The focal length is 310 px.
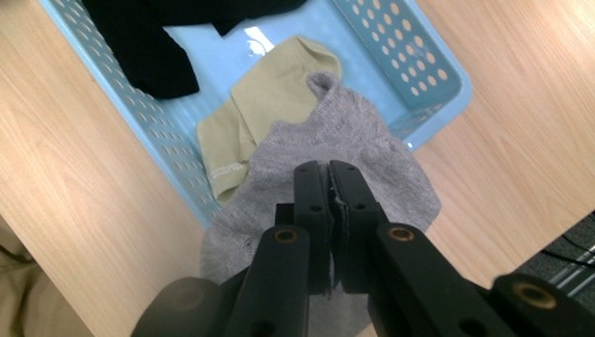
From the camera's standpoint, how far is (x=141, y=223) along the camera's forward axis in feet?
0.96

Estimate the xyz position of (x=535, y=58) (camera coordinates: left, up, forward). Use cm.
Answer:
(-22.9, 10.6, 29.1)

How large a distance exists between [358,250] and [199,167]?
0.21m

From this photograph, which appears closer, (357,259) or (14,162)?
(357,259)

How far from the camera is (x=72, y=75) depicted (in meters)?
0.29

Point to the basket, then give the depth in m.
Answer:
[413, 63], 0.247 m

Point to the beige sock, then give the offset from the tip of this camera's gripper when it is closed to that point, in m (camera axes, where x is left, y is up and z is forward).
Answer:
[267, 111], offset (0.036, 0.058, 0.165)

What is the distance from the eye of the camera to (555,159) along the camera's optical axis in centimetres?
29.4

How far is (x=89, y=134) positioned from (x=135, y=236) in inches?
4.26

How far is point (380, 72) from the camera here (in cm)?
29.1

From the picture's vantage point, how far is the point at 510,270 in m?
0.30

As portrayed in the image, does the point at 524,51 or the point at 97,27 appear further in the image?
the point at 524,51

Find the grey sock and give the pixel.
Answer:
(337, 155)

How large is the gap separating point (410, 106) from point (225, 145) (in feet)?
0.58

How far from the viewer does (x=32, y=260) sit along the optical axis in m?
0.41

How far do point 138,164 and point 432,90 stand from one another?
0.27 metres

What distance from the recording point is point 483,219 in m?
0.29

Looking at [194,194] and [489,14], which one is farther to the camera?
[489,14]

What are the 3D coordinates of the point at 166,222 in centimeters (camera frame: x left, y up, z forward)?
(12.6, -5.2, 29.3)

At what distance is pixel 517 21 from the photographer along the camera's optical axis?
0.954 feet
